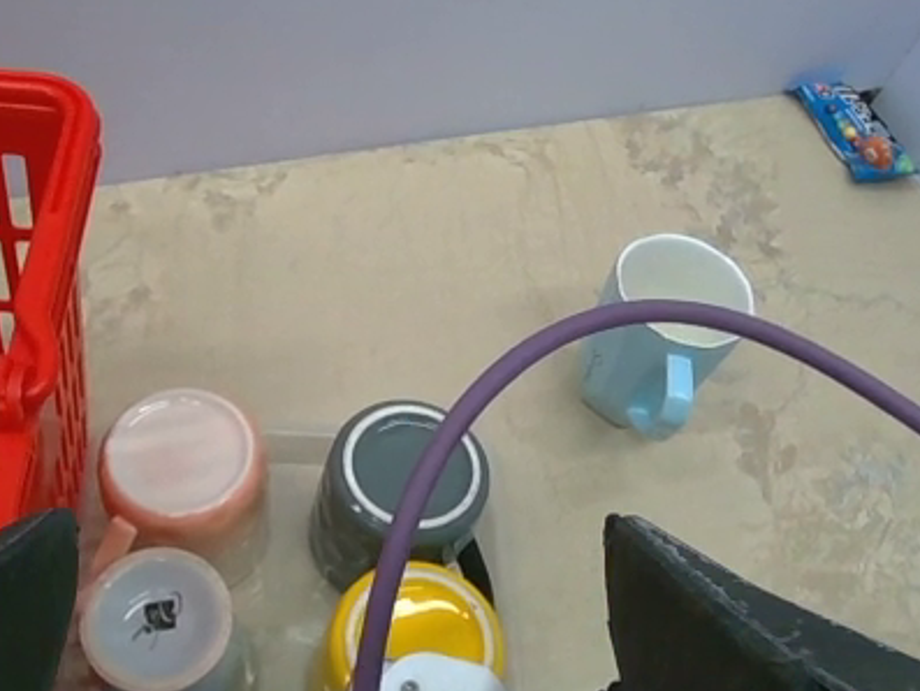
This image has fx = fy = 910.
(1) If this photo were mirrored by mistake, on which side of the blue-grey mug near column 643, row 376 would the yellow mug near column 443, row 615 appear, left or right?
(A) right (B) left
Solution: A
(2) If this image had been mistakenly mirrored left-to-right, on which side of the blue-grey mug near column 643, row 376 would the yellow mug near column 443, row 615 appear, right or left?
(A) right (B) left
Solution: A
